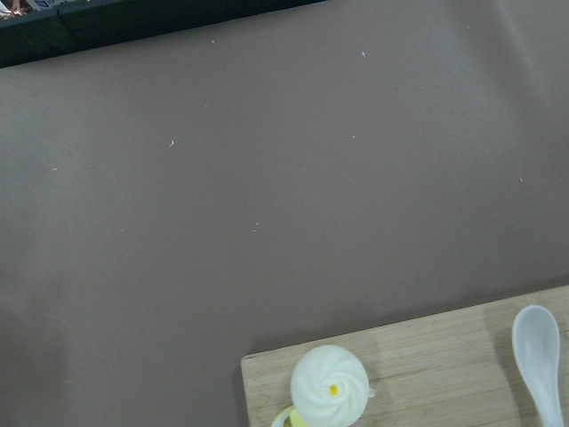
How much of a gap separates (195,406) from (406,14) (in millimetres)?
438

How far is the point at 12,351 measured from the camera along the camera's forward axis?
0.37 m

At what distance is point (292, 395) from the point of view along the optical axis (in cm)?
30.8

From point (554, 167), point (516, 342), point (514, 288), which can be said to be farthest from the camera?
point (554, 167)

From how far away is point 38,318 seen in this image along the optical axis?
373 millimetres

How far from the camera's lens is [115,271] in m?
0.38

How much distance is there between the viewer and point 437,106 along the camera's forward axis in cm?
41.1

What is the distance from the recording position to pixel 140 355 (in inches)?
14.16

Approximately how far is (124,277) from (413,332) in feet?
0.85

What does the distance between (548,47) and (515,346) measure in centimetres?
30.6

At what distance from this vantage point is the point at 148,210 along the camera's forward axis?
0.40 meters

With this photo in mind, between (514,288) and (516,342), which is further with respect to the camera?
(514,288)

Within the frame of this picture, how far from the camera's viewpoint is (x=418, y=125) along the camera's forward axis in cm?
40.6

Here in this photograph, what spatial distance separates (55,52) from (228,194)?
0.26 meters

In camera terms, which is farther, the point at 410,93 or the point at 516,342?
the point at 410,93

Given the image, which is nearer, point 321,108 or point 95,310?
point 95,310

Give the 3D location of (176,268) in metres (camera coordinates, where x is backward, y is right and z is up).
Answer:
(-0.379, -0.099, -0.048)

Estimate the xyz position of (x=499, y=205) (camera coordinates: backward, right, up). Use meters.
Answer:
(-0.381, 0.197, 0.009)

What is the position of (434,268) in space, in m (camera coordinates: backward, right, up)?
(-0.368, 0.133, -0.047)

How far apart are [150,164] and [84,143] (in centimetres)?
7.5

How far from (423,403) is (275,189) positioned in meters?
0.22

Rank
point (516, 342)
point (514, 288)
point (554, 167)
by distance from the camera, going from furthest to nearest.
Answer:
1. point (554, 167)
2. point (514, 288)
3. point (516, 342)

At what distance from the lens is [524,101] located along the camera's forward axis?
0.41 meters
